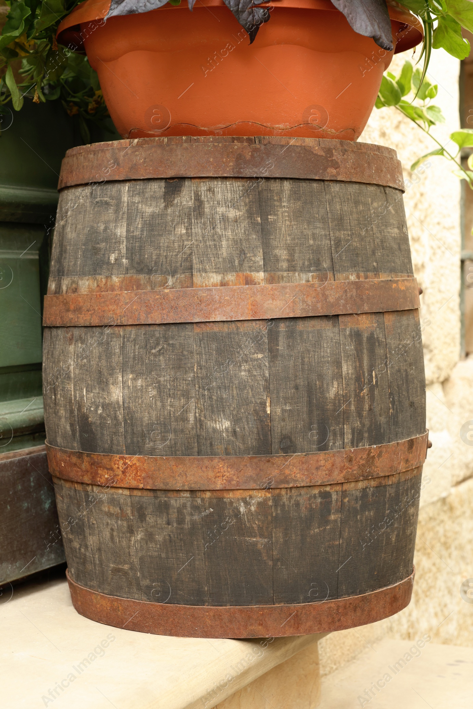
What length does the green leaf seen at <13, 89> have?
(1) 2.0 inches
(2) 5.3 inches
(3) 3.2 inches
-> (1)
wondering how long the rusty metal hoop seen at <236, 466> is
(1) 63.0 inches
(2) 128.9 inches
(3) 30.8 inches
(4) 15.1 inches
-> (4)
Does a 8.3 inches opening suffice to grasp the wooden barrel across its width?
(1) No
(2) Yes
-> (1)
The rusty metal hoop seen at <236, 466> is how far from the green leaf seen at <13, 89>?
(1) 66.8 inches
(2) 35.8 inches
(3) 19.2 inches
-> (3)
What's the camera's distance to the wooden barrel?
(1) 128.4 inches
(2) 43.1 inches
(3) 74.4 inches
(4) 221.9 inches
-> (2)
